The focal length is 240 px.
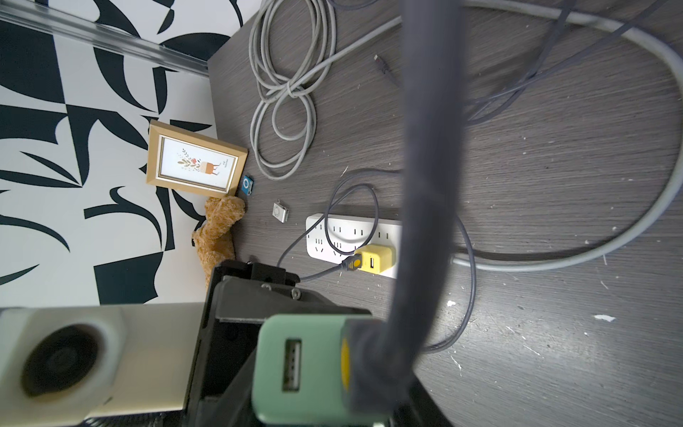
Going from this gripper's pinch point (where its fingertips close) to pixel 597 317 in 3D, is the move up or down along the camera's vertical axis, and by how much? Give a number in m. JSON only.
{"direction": "down", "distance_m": 0.042}

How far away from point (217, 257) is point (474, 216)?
55.3 cm

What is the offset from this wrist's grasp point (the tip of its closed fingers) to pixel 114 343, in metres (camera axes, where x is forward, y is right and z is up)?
(0.002, -0.088, 0.002)

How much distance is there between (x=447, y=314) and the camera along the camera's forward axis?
1.069ft

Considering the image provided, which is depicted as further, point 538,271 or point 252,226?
point 252,226

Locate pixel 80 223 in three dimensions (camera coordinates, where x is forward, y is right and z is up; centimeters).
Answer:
(51.4, -53.4, -1.6)

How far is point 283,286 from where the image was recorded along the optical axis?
154 millimetres

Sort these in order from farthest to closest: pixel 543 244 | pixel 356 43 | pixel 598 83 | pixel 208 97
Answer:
pixel 208 97
pixel 356 43
pixel 543 244
pixel 598 83

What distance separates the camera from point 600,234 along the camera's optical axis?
22.5 cm

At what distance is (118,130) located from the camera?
1.849 feet

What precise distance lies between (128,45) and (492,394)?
93.0 cm

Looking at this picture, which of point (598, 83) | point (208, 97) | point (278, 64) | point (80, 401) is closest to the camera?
point (80, 401)

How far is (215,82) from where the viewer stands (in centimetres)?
64.6

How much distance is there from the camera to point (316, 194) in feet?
1.494

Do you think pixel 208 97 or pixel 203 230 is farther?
pixel 208 97

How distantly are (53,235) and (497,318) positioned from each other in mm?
790

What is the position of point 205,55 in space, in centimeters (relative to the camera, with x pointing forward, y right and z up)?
(65.3, -33.8, 40.7)

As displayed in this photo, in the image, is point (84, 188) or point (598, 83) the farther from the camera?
point (84, 188)

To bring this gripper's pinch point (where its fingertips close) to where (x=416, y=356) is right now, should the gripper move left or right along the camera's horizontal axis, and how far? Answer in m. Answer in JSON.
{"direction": "right", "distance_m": 0.028}

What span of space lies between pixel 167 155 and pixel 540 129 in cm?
63.3

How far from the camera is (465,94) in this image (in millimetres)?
280

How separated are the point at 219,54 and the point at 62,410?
72.2 centimetres

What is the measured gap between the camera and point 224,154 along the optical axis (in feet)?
1.832

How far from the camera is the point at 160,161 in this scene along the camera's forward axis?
0.523 metres

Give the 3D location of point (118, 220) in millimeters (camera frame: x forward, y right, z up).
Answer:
(562, -494, -9)

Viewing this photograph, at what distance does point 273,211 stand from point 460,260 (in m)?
0.392

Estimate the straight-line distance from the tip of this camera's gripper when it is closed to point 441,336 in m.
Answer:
0.306
